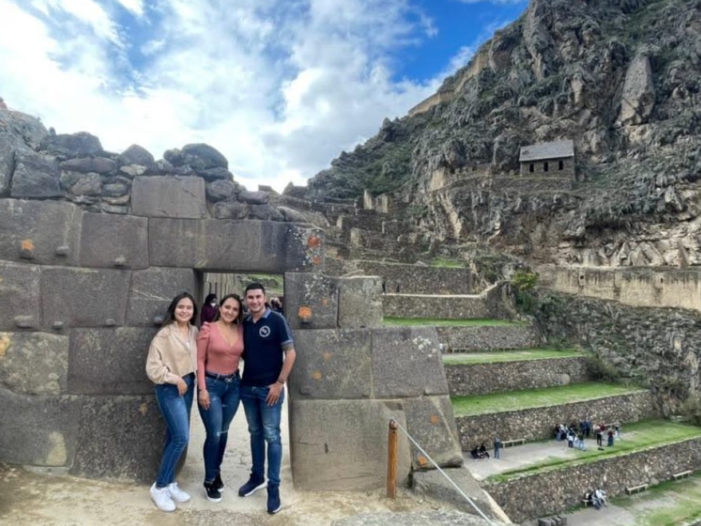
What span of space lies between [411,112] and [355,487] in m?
56.8

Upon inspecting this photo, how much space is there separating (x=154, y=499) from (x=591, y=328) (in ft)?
62.5

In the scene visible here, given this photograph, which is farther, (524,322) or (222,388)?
(524,322)

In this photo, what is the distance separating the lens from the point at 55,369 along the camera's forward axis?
11.1 ft

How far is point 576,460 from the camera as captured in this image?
1069 centimetres

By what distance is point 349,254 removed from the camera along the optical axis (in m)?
21.6

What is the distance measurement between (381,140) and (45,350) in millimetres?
51361

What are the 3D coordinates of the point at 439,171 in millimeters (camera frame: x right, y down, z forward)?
(7084, -7589, 36410)

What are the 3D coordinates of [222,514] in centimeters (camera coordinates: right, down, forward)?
(-99, 191, 308)

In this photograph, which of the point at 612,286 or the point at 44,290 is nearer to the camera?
the point at 44,290

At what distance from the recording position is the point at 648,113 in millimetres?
32006

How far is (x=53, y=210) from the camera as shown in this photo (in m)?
3.46

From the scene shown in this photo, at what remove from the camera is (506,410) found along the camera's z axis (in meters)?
11.4

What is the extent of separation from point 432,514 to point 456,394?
9897mm

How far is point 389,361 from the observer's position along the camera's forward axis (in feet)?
13.1

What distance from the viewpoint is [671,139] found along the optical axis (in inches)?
1154

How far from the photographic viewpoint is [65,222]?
3.48 meters

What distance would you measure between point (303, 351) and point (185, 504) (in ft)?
5.09

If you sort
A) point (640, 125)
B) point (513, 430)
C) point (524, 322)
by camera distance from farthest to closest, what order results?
point (640, 125)
point (524, 322)
point (513, 430)

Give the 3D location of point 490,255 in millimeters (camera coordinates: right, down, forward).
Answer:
(7332, -359, 23817)

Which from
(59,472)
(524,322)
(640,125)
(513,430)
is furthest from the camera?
(640,125)

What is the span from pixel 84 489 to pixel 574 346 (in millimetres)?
18220
